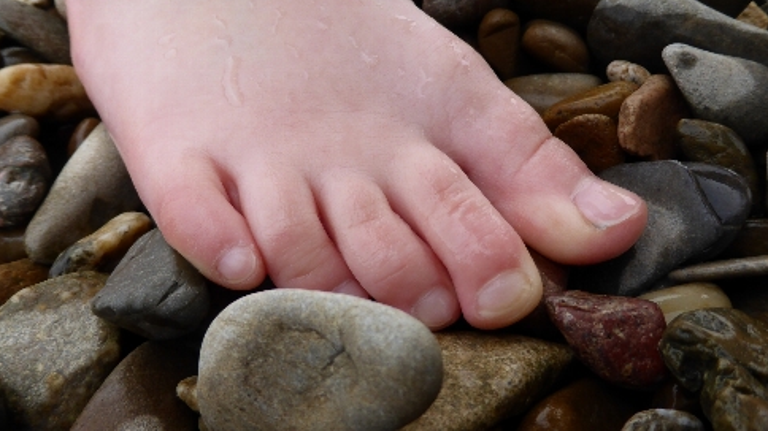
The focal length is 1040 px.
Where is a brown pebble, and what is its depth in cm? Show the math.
Location: (652, 119)
Opposite edges: (640, 156), (665, 75)
Apparent size = sqrt((665 - 640)**2 + (156 - 75)**2) = 85 px
True size ~ 1.6 cm
Depth = focal length * true size / apparent size = 1040 * 1.6 / 85 = 19.6 cm
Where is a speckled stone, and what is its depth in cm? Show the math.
Location: (154, 292)
Opposite edges: (107, 282), (208, 301)
Apparent size = sqrt((208 - 107)**2 + (301 - 282)**2) = 103 px
True size ~ 1.7 cm
Depth = focal length * true size / apparent size = 1040 * 1.7 / 103 = 17.2 cm
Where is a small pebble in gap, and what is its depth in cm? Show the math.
Location: (613, 336)
Opposite edges: (549, 297), (665, 371)
Apparent size = sqrt((665 - 549)**2 + (371 - 297)**2) = 138 px
True size ~ 2.1 cm
Depth = focal length * true size / apparent size = 1040 * 2.1 / 138 = 15.8 cm
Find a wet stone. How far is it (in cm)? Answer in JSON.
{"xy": [730, 92], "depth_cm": 19.2}
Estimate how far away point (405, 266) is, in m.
0.174
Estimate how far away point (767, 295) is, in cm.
16.8
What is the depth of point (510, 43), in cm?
21.9
